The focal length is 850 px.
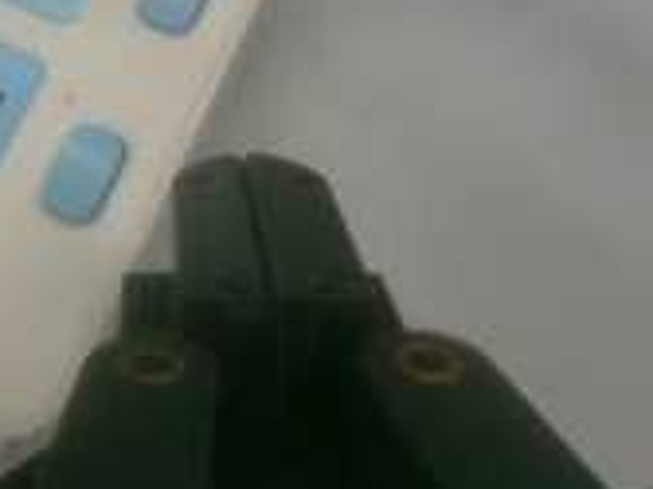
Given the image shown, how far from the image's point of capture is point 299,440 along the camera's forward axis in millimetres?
82

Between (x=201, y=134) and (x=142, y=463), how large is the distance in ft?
0.372

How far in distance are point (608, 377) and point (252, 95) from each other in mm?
99

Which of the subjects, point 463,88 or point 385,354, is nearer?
point 385,354

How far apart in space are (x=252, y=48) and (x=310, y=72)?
0.015 metres

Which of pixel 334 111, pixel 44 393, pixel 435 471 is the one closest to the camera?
pixel 435 471

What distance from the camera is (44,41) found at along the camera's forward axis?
158mm

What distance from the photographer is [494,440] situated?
6.8 cm

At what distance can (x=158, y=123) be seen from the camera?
16.0cm

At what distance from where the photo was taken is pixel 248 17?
0.550 feet

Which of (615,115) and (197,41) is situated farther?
(615,115)

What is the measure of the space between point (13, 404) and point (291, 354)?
0.087 metres

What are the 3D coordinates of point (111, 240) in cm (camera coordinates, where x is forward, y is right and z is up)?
(15.5, -4.0, 0.1)

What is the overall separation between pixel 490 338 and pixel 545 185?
3.7cm

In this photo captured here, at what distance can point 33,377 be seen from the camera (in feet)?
0.491

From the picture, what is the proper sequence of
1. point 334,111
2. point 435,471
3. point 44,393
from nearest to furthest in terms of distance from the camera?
point 435,471
point 44,393
point 334,111

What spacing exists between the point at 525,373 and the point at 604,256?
32 millimetres

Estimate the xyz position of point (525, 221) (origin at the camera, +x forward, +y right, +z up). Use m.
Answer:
(0.202, 0.043, 0.006)

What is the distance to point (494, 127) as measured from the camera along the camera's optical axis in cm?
20.4

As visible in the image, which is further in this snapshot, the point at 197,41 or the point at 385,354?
the point at 197,41

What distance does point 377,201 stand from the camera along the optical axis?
196 mm

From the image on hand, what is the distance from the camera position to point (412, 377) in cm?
7.4

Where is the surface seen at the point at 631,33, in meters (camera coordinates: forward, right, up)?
(0.214, 0.071, 0.051)
